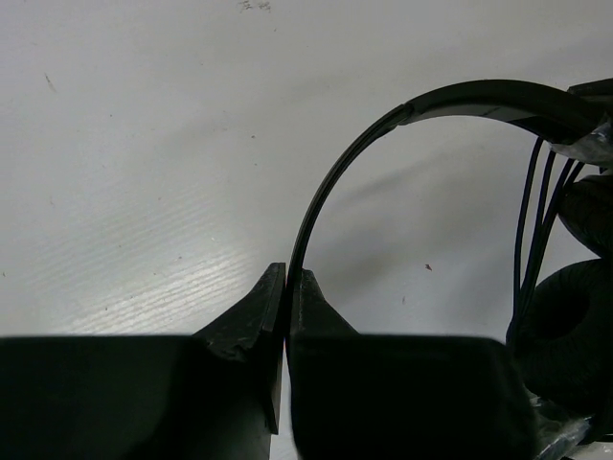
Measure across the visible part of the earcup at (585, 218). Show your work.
Real size ≈ 2.7 cm
Edges: (585, 177), (585, 245)
Size in pixels = 245 - 177 = 68 px
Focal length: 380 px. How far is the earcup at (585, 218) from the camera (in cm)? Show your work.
Depth = focal length * real size / size in pixels = 380 * 2.7 / 68 = 15.1 cm
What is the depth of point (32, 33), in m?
0.29
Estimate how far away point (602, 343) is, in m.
0.13
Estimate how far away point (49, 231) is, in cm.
27.6
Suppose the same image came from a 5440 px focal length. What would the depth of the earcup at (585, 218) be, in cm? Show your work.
Depth = focal length * real size / size in pixels = 5440 * 2.7 / 68 = 216.0 cm
